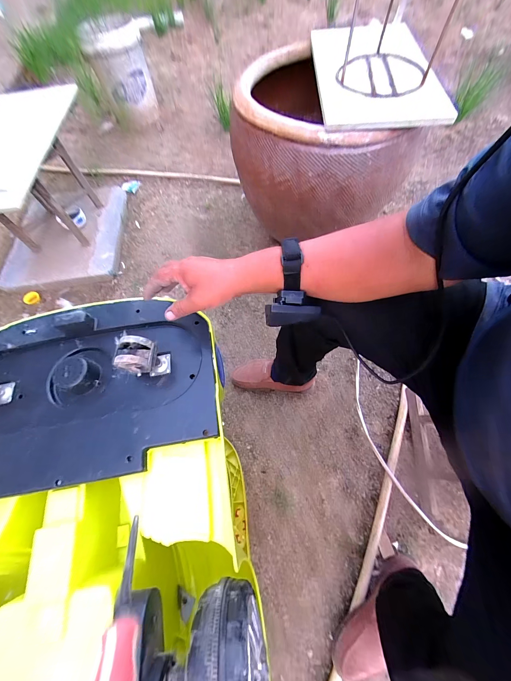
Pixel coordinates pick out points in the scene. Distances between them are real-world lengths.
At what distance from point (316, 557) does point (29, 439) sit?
0.669 meters

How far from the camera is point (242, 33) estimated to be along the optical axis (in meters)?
1.887

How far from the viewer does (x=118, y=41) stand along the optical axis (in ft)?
4.161

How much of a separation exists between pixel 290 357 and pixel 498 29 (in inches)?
84.47

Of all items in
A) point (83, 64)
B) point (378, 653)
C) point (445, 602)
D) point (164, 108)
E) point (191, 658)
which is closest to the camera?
point (191, 658)

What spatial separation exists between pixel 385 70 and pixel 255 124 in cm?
33.2

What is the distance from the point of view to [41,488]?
329 millimetres

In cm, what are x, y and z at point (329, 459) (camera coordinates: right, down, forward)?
(20.8, 33.7, 71.0)

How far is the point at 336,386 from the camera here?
79.7 cm

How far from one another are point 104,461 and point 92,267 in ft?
2.974

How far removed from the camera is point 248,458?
721 mm

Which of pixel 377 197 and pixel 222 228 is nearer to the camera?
pixel 377 197

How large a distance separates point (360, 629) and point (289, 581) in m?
0.158

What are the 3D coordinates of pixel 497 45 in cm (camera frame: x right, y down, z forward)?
(125.5, -153.4, 134.6)

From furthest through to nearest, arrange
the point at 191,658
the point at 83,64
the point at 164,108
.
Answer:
the point at 164,108
the point at 83,64
the point at 191,658

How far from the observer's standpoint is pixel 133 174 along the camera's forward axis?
1324mm

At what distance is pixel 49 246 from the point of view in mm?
1061

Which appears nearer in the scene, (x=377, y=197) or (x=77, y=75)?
(x=377, y=197)

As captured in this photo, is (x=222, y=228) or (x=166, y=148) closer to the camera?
(x=222, y=228)

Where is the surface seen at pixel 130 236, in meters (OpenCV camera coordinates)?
(-0.564, -0.468, 1.144)

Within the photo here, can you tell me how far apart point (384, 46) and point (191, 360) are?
91.5 cm

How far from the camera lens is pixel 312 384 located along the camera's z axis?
31.72 inches

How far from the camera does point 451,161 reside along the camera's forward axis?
1155mm
